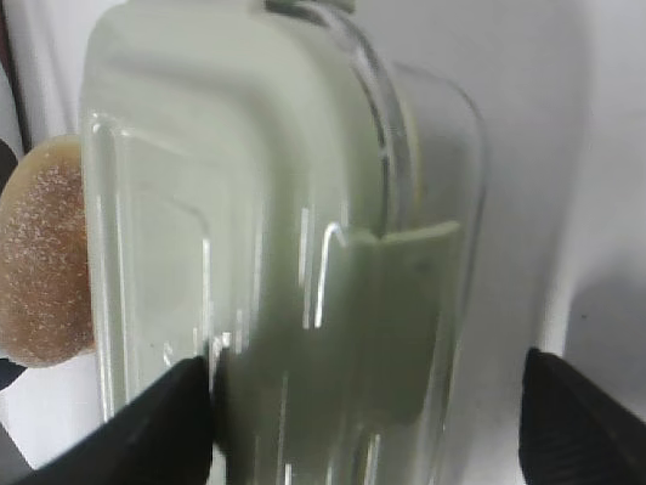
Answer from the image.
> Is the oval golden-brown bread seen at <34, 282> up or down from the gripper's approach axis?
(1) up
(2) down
2
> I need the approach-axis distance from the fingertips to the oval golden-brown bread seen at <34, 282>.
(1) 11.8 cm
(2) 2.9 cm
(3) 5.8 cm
1
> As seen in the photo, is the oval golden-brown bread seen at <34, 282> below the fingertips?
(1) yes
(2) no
2
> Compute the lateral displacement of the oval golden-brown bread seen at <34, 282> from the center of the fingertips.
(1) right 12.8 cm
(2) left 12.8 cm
2
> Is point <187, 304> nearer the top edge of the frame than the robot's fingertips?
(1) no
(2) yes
2
